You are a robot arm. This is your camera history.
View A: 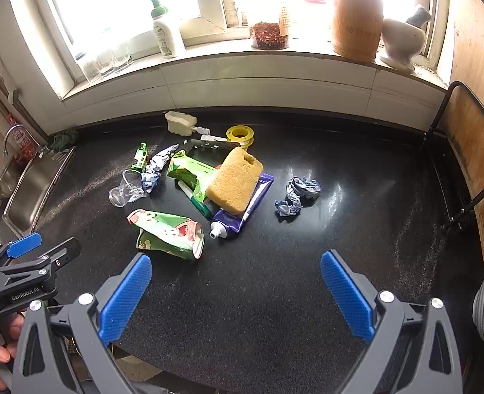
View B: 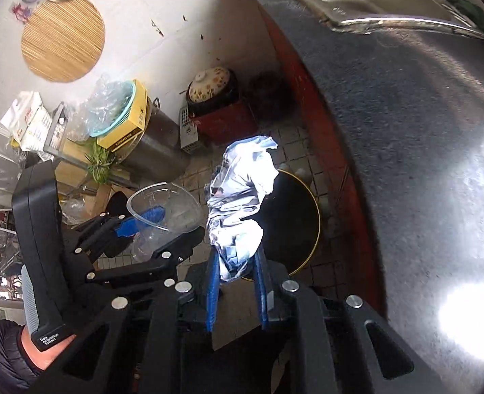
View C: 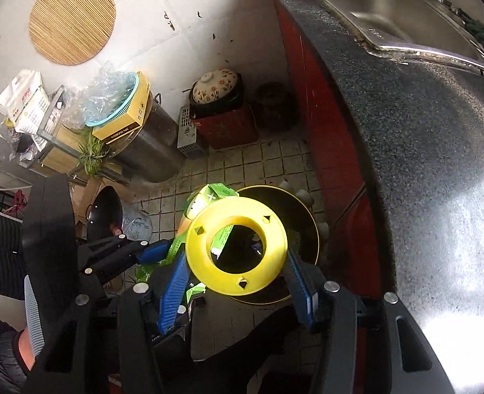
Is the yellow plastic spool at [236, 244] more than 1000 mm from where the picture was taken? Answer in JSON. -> {"result": false}
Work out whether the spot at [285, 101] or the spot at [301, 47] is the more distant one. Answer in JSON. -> {"result": "spot at [285, 101]"}
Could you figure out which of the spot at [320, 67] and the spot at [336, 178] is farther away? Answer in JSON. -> {"result": "spot at [336, 178]"}
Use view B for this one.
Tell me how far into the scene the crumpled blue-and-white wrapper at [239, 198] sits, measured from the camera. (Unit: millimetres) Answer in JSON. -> {"result_mm": 113}
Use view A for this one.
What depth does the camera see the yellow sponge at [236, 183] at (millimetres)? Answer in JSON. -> {"result_mm": 314}
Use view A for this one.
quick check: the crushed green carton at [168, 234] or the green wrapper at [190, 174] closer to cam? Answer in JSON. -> {"result": "crushed green carton"}
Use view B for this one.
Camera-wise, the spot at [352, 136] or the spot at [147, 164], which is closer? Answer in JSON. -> {"result": "spot at [352, 136]"}
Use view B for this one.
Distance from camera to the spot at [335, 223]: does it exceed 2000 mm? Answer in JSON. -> {"result": false}
